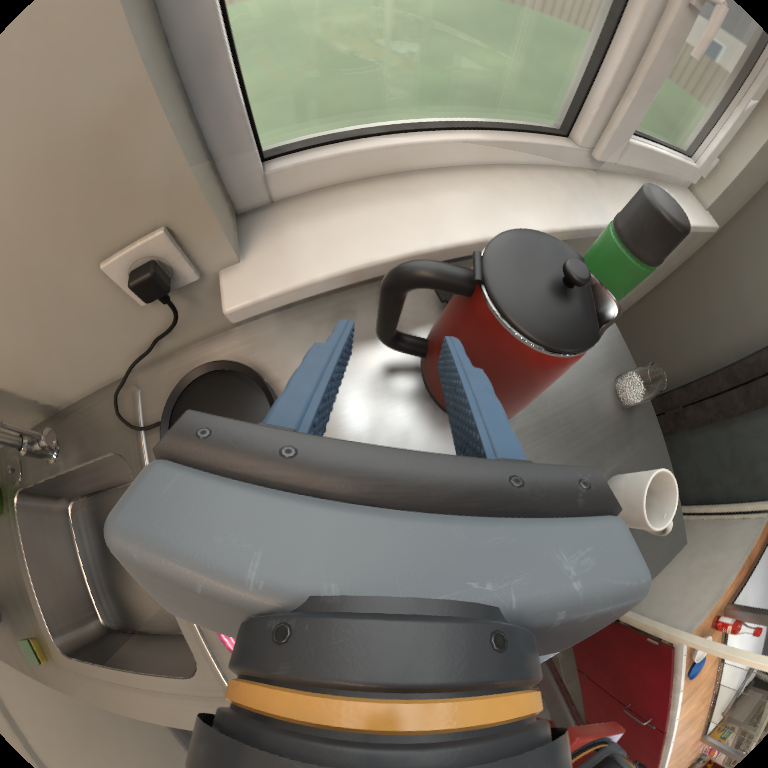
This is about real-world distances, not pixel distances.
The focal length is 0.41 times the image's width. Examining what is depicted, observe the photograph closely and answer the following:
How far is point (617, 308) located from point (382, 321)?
0.223 metres

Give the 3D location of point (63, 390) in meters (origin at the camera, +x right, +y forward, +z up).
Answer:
(-0.538, 0.328, -0.011)

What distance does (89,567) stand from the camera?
16.49 inches

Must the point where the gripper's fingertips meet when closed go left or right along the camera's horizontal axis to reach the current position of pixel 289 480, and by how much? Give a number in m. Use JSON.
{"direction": "left", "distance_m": 0.030}

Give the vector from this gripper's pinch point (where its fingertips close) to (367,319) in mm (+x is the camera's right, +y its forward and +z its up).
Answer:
(-31, 215, 62)

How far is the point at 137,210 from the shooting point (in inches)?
7.19

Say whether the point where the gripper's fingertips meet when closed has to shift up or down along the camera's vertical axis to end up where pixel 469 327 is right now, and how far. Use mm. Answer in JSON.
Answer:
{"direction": "up", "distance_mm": 20}

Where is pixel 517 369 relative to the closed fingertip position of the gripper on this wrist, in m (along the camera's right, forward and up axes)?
(0.097, 0.027, -0.015)

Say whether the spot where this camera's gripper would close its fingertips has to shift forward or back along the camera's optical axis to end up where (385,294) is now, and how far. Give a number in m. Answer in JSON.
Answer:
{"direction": "forward", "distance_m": 0.048}

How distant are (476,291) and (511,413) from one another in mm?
166

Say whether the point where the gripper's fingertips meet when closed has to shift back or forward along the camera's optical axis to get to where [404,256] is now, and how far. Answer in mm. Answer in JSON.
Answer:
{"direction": "forward", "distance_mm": 107}

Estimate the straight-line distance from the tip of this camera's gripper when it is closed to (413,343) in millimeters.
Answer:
152

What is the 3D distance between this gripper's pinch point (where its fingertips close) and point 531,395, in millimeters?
156

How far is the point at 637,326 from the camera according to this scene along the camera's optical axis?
121.5 cm

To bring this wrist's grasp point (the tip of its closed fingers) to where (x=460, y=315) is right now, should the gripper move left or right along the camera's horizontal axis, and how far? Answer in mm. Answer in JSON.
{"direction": "right", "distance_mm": 56}

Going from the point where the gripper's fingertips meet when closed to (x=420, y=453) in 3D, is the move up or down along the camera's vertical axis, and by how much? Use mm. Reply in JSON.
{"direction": "down", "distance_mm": 44}

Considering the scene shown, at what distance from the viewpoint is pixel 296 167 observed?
11.66 inches

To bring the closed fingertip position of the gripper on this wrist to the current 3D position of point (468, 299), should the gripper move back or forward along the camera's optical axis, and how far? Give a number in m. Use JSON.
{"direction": "forward", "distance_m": 0.033}

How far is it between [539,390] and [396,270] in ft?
0.556

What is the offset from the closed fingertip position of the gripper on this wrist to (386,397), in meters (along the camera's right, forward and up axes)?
(-0.006, 0.184, -0.043)
